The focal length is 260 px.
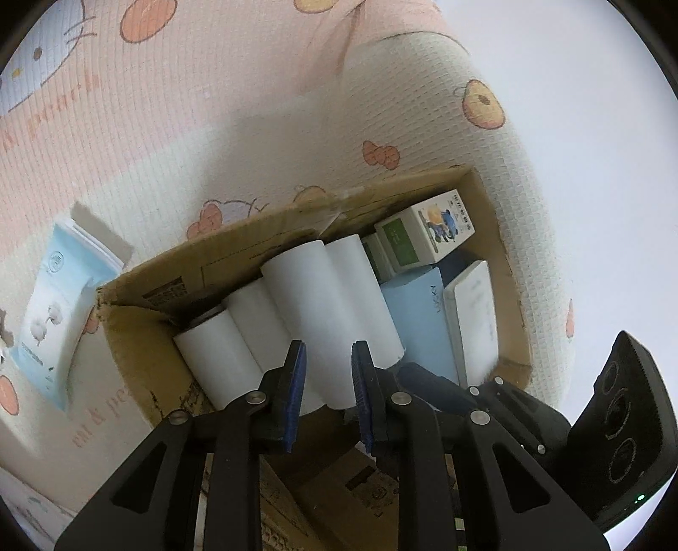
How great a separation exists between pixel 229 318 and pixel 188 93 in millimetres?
288

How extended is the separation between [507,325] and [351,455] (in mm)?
216

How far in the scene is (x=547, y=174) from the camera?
0.615 ft

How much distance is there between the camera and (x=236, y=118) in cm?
27.6

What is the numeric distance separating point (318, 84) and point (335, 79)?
0.029 meters

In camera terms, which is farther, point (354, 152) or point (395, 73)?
point (354, 152)

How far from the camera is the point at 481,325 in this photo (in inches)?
8.53

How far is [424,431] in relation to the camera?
2.66 inches

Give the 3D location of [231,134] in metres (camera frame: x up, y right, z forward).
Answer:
(0.191, -0.134, 0.274)

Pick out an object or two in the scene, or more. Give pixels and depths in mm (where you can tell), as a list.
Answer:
- small green-and-white carton (428, 237): 179 mm
- cardboard box (140, 322)
- white notebook (475, 314): 209 mm
- light blue tissue pack (55, 305)

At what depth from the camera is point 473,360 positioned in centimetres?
21.2

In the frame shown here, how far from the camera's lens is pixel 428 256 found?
18.3 centimetres

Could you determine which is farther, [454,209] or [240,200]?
[240,200]

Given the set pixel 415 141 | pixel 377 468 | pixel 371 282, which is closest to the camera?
pixel 371 282

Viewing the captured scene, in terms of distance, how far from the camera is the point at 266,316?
0.501 feet

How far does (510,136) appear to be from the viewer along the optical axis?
185 mm

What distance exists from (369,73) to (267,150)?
0.537 ft

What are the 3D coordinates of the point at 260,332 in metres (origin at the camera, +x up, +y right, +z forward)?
(-0.030, -0.046, 0.154)
